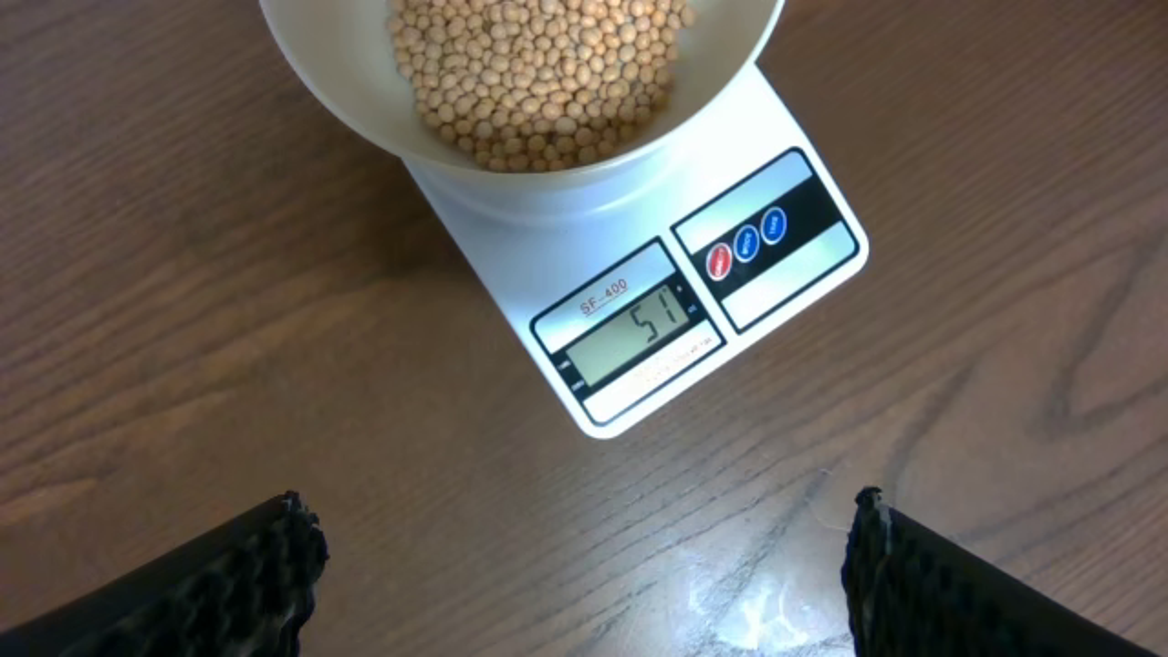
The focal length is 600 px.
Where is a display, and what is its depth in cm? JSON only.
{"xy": [646, 322], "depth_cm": 25.3}
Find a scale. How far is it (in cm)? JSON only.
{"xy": [643, 285], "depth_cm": 25.3}
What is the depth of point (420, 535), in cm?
26.4
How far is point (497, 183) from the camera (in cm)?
17.4
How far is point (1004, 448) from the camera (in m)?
0.269
